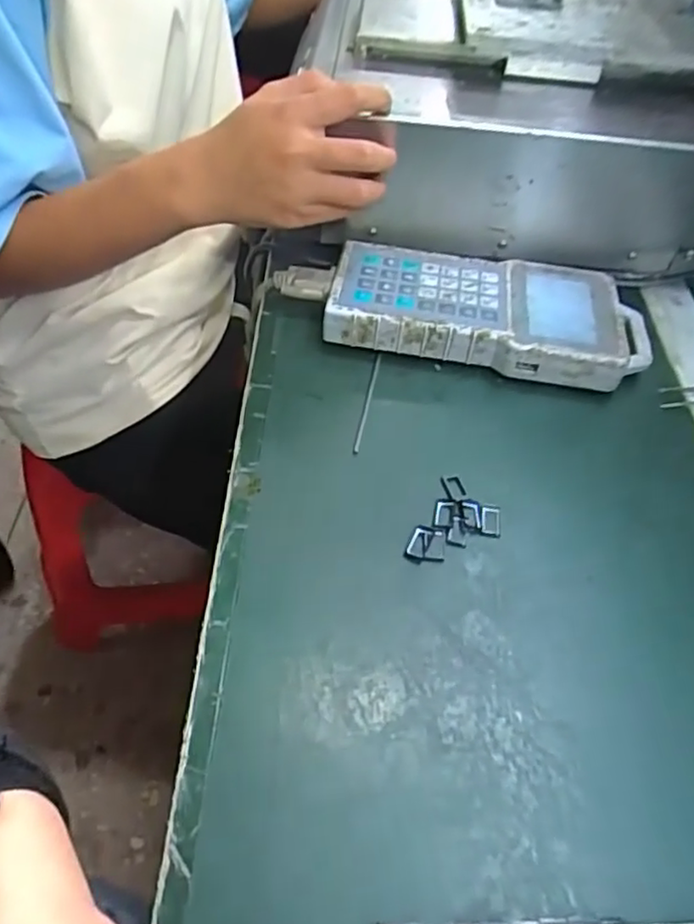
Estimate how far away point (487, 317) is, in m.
0.468
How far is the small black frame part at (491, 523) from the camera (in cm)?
38.3
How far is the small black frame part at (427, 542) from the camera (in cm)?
37.0
